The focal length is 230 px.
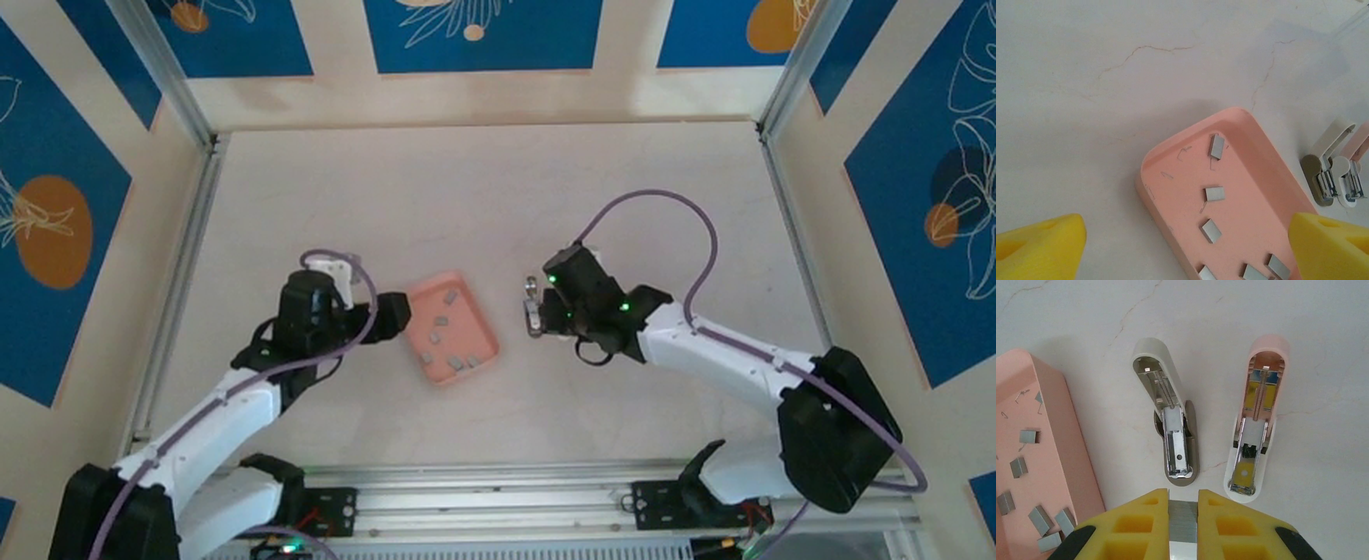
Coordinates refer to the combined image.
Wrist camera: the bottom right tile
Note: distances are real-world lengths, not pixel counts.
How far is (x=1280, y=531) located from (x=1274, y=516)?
118 millimetres

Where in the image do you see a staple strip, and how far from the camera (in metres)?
(1183, 516), 0.097 metres

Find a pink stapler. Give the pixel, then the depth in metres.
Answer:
(1258, 420), 0.155 metres

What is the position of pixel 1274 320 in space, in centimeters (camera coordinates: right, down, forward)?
(7.4, -7.9, 18.2)

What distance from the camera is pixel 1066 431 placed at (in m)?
0.193

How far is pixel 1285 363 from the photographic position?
0.116 metres

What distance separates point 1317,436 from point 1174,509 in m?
0.124

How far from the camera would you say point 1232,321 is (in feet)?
0.627

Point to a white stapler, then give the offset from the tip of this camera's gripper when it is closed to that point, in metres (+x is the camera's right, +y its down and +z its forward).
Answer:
(1171, 426), offset (-0.009, -0.029, 0.077)

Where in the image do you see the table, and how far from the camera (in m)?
(1083, 315), 0.235 m

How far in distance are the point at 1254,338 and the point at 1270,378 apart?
0.072 metres

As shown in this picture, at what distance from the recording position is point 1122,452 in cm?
20.5

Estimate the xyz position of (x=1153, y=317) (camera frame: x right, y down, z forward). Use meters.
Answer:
(-0.026, -0.096, 0.212)

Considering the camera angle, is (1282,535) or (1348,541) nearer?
(1282,535)

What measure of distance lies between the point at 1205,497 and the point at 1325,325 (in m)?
0.167

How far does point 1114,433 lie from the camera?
8.23 inches

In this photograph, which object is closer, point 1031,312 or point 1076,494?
point 1076,494

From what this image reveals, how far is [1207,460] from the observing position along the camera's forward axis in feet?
0.600

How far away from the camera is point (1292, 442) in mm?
168

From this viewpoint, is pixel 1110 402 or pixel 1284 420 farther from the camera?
pixel 1110 402

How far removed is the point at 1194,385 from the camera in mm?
193
